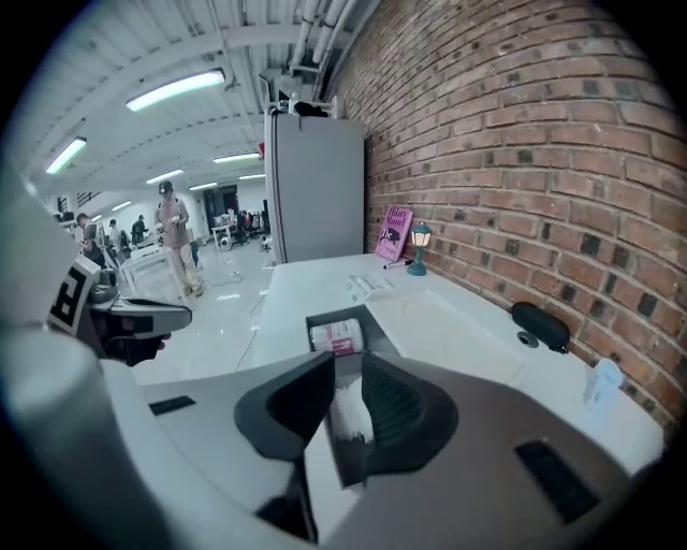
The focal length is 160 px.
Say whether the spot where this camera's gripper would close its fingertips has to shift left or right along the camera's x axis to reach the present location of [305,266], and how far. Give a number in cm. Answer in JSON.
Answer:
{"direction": "left", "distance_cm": 17.0}

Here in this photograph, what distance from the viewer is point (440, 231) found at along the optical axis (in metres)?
0.534

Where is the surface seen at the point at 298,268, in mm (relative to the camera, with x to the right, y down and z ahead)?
(-202, -22, 678)

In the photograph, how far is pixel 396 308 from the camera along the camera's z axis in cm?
26.6

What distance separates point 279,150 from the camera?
67.0 cm

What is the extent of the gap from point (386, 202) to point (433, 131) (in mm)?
415

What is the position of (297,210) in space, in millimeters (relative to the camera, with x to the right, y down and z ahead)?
(-258, -337, 816)

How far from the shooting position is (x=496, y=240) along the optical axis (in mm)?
348

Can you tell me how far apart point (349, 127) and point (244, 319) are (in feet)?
6.305

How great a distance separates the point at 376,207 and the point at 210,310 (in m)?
2.141

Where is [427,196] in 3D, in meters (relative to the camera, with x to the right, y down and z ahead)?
(0.315, -0.298, 0.556)

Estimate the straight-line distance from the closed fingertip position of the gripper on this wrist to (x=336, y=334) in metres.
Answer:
0.133

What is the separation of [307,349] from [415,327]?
0.193m

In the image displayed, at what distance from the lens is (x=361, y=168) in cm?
84.3

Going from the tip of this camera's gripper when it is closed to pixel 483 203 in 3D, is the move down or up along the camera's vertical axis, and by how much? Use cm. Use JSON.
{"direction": "up", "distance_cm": 25.2}

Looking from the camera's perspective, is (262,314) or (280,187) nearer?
(262,314)

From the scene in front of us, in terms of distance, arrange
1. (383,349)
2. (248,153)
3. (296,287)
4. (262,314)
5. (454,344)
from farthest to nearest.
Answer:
(248,153) > (296,287) > (262,314) > (383,349) > (454,344)

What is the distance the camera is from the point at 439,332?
20.6 cm

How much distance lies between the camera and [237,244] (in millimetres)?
4770

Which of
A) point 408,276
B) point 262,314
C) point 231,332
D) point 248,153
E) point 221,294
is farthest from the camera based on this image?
point 248,153

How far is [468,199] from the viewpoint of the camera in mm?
405

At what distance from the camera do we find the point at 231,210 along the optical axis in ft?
14.156

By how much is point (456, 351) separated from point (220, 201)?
613.8 centimetres

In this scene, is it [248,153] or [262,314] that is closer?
[262,314]

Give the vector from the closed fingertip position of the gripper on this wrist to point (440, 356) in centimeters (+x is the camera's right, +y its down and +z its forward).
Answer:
(12.2, 4.8, 6.2)

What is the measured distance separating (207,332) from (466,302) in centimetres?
204.1
